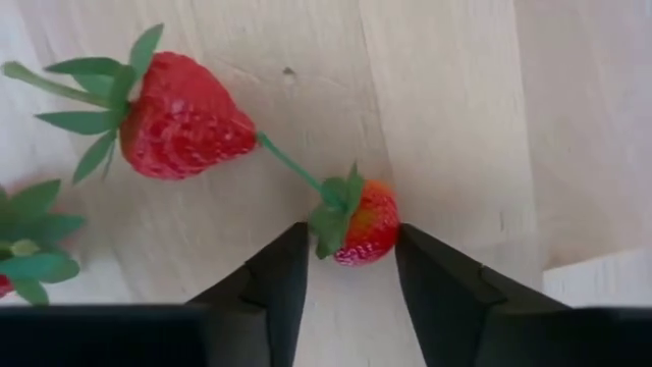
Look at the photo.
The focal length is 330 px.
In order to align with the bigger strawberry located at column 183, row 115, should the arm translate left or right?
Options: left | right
left
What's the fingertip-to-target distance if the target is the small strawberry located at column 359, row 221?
0.5 inches
